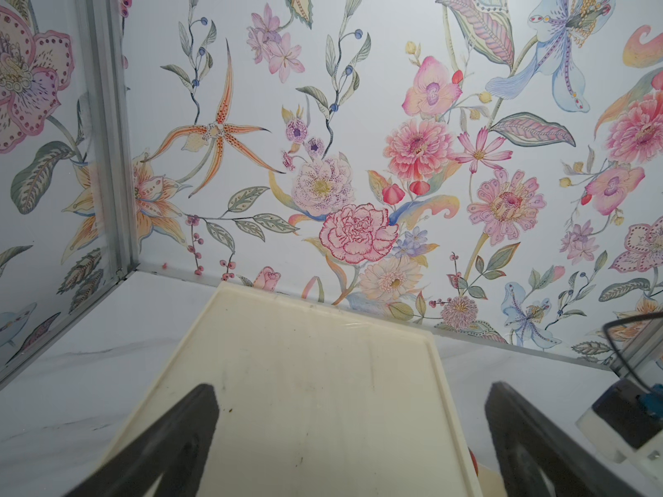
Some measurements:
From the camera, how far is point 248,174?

approximately 52.6 centimeters

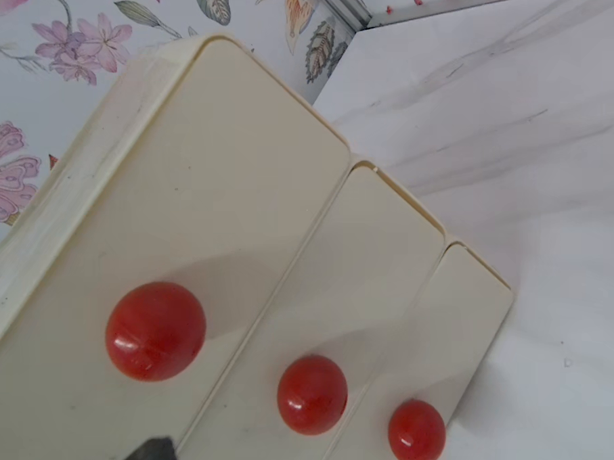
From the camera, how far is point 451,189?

approximately 36.2 centimeters

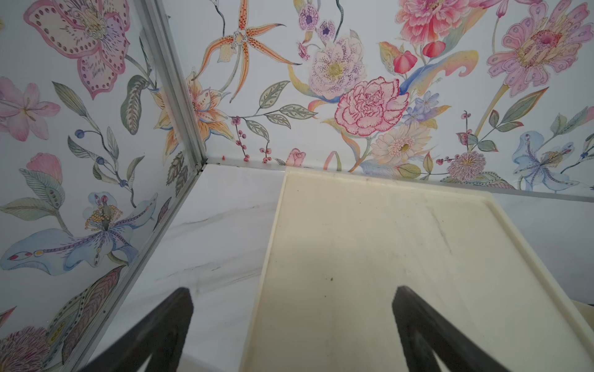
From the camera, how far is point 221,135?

approximately 56.1 centimeters

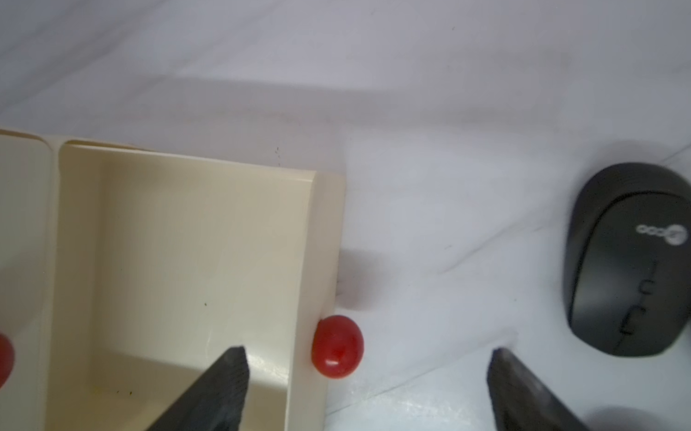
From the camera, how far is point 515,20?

approximately 17.6 centimeters

